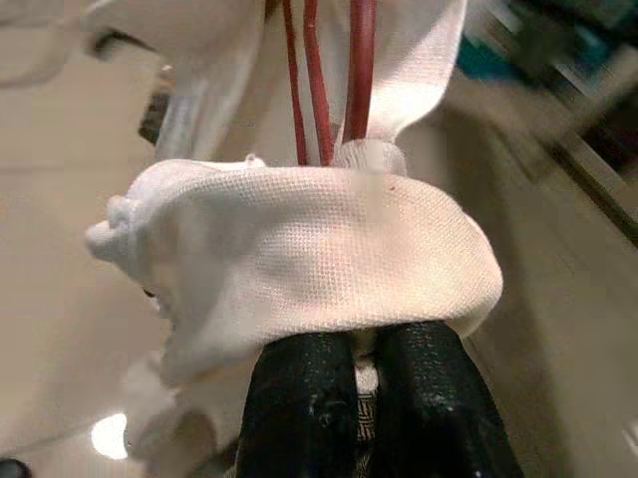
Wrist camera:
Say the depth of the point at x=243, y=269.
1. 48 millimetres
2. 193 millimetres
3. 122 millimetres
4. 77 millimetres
4
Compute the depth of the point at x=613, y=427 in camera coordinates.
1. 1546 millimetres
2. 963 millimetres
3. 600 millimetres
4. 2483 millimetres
2
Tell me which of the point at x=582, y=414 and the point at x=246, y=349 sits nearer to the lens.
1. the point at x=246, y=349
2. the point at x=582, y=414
1
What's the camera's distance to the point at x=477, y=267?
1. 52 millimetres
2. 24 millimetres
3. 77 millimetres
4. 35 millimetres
3
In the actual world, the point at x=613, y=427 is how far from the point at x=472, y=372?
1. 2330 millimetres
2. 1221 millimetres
2
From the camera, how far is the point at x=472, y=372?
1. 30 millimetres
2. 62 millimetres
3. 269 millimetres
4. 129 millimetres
2
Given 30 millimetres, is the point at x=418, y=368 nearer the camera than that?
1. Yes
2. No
2
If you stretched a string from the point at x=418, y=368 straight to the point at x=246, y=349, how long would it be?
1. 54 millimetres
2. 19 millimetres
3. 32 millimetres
3
